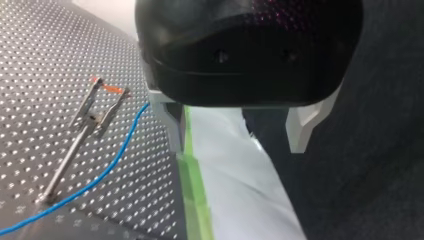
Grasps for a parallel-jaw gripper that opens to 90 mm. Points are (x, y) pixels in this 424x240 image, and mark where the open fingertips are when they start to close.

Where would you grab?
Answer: [[114, 144], [129, 153]]

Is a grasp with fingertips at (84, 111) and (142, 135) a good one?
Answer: No

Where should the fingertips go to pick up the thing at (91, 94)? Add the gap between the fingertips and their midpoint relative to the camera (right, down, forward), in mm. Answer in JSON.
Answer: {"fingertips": [[100, 97], [112, 122]], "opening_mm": 36, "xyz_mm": [-106, -19, 296]}

